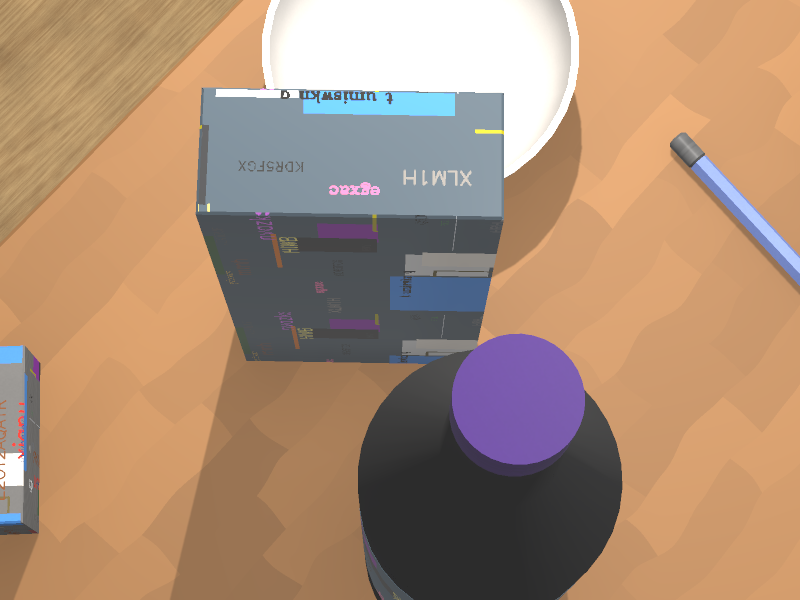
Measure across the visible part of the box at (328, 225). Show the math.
True size ≈ 9.0 cm
Edges: (199, 223), (501, 229)
Size in the image = √((501 − 199)² + (229 − 223)²) = 302 px
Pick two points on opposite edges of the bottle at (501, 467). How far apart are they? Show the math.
True size ≈ 7.5 cm
Edges: (358, 467), (621, 467)
Size in the image = 621 − 358 = 263 px
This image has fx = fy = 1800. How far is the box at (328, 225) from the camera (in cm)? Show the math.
Depth = focal length × true size / size in the image = 1800 × 9.0 / 302 = 53.6 cm
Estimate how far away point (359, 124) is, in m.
0.530
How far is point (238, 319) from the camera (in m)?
0.646
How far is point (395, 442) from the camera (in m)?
0.493
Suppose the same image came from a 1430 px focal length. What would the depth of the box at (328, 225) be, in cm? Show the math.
Depth = focal length × true size / size in the image = 1430 × 9.0 / 302 = 42.6 cm
